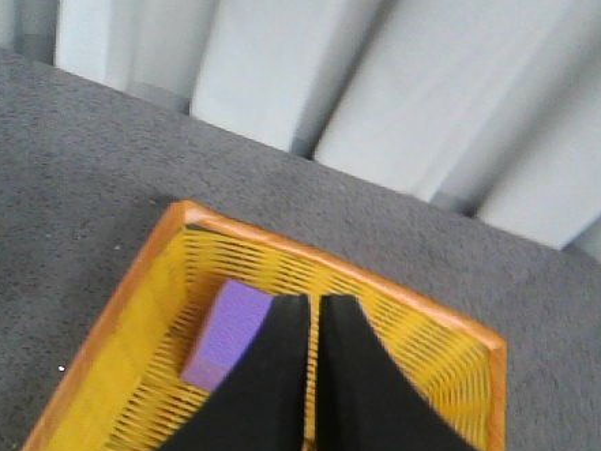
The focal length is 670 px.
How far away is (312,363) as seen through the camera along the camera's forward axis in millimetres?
251

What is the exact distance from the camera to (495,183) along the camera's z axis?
0.662m

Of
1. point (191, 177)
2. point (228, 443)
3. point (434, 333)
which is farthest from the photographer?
point (191, 177)

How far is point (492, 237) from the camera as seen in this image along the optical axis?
69.0 cm

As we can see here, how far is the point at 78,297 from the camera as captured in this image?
1.692 ft

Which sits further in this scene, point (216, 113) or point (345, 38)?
point (216, 113)

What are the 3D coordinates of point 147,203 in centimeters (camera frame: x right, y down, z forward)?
(-13.2, -1.9, 58.3)

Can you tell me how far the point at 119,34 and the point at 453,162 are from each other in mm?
331

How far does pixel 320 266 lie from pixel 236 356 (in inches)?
4.13

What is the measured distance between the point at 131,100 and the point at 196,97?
0.062 meters

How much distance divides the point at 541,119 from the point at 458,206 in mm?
149

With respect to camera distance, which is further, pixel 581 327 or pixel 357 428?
pixel 581 327

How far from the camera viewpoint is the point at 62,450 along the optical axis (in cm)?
40.4

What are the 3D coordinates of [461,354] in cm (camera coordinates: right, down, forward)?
(12.9, 10.3, 54.4)

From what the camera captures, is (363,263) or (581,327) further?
(581,327)

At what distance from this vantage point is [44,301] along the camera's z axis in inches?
19.86

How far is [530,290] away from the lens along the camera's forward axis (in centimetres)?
67.0

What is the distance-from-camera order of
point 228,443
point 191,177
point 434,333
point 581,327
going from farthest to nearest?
1. point 581,327
2. point 191,177
3. point 434,333
4. point 228,443

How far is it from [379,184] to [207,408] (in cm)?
61.0

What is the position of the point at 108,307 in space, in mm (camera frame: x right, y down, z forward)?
(-124, 52, 443)

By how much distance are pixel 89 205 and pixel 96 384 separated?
7.26 inches

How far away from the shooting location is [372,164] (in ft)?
2.139

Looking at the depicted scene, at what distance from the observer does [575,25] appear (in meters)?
0.509
